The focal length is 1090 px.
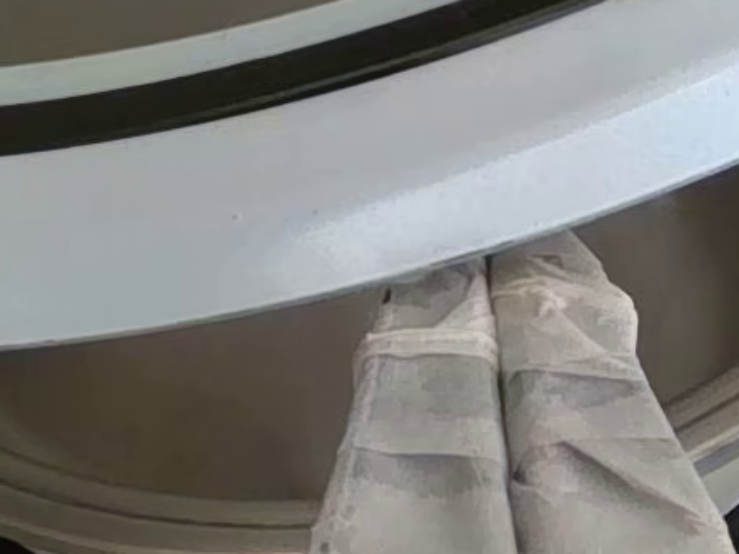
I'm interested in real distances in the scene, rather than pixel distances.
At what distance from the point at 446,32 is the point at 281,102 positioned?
18 mm

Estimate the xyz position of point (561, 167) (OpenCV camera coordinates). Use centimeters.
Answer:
(1.8, -1.0, 10.1)

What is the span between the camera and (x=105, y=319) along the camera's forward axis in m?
0.105

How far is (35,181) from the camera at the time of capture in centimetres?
11.1

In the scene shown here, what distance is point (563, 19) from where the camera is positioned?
4.18 inches

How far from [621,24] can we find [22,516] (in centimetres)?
13.1

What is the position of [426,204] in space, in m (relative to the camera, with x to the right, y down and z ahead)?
(0.005, -0.007, 0.101)

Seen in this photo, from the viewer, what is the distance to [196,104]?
0.111 meters

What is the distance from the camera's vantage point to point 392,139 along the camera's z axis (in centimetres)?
10.4

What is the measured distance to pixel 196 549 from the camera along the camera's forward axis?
0.177 metres

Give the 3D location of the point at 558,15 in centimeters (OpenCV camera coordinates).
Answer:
(1.9, -2.6, 10.7)

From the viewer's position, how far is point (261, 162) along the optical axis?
0.346ft

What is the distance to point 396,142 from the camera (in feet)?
0.340

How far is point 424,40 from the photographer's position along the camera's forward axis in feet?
0.358
